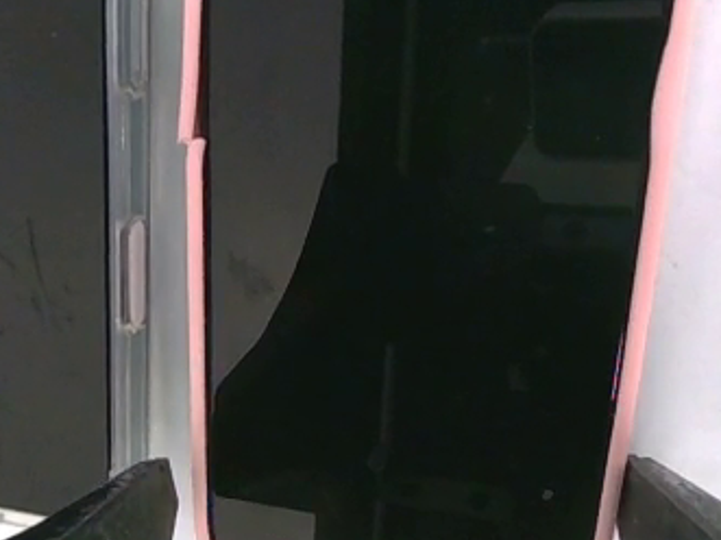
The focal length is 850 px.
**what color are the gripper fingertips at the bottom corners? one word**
Black

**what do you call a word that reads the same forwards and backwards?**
It's called a palindrome.

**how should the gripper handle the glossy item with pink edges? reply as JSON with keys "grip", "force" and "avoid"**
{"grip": "by the two long side edges", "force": "gentle", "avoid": "pressing or scraping the glossy face"}

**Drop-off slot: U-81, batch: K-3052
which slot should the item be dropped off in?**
It should go in slot U-81.

**Need depth of pixel x=711, y=131 from the camera. Report lengths in centimeters.**
13.1 centimeters.

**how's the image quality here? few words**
Soft, with reflections on the glossy surface

